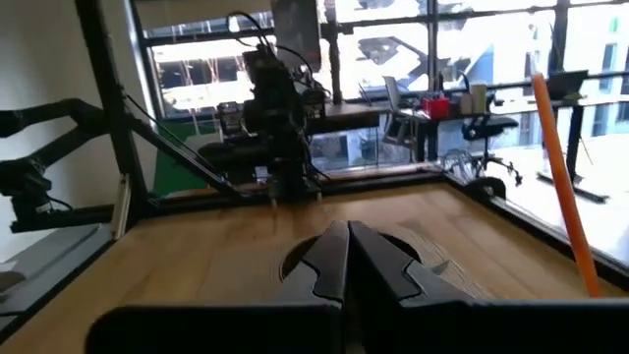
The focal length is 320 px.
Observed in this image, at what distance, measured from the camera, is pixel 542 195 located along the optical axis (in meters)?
2.742

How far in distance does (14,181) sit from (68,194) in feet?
10.653

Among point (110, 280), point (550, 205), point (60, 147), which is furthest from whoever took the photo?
point (550, 205)

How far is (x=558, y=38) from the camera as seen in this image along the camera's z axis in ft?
11.716

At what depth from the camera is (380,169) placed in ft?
2.932

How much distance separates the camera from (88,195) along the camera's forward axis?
11.177 feet

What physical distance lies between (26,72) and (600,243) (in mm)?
4467

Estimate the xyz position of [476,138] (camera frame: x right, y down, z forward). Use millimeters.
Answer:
(1584, -404, 3232)

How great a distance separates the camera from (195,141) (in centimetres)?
137.4

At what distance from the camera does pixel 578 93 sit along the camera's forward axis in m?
2.657

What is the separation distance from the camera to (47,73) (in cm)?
282.5

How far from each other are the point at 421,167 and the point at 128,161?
2.330ft

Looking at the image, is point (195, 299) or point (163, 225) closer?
point (195, 299)

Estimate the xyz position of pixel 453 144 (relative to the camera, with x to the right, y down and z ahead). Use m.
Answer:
(1.452, -0.369, 3.475)

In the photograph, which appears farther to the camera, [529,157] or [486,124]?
[529,157]

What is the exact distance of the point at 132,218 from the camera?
0.705 meters

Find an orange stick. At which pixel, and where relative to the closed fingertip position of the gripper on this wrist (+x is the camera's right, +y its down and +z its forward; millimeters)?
[560,177], offset (109, -19, 48)

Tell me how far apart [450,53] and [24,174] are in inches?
149.72
